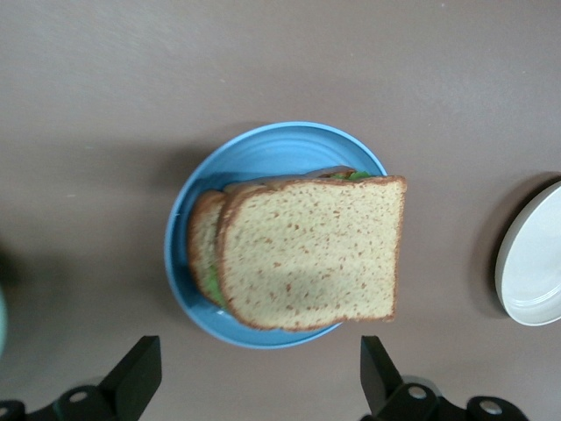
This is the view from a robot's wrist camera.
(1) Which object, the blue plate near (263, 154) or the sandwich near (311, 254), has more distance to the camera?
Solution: the blue plate
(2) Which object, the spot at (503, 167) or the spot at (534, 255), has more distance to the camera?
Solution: the spot at (534, 255)
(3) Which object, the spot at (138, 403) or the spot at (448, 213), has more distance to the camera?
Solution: the spot at (448, 213)
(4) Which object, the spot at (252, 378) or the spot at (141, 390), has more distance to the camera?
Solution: the spot at (252, 378)
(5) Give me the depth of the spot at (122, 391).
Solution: 116 millimetres
